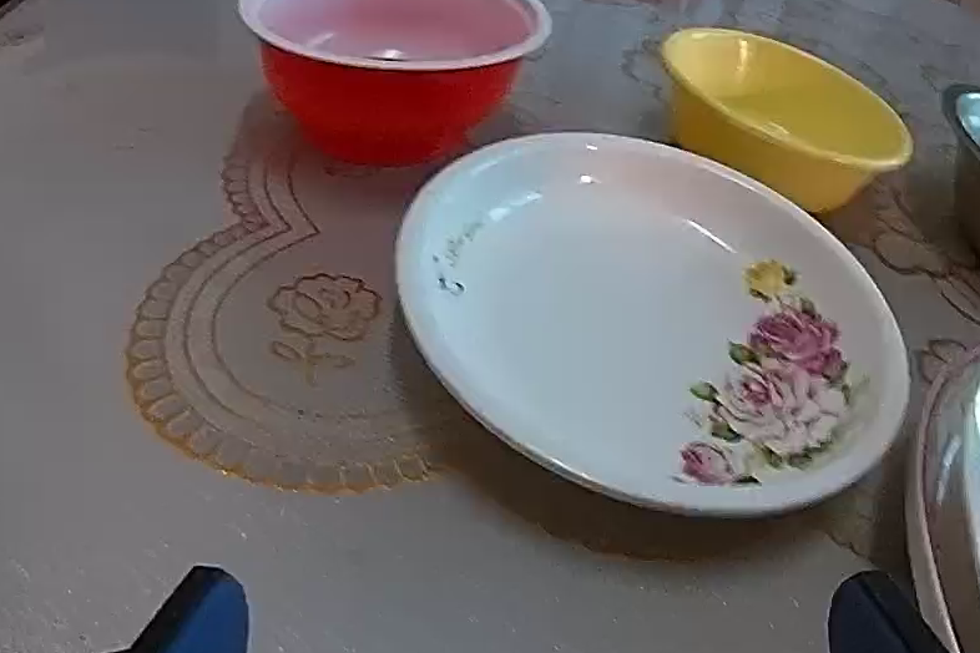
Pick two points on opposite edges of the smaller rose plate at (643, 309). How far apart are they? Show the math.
Actual span ≈ 15.0 cm
Opposite edges: (403, 220), (901, 431)
Span in the image = √((901 - 403)² + (431 - 220)²) = 541 px
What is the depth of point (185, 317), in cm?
20.8
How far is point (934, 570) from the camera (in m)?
0.164
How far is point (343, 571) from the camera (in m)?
0.167
